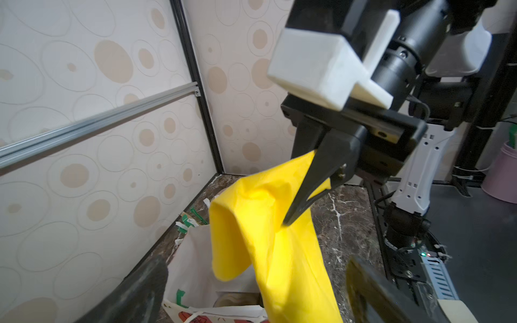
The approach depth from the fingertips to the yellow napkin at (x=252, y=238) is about 1.7 centimetres.
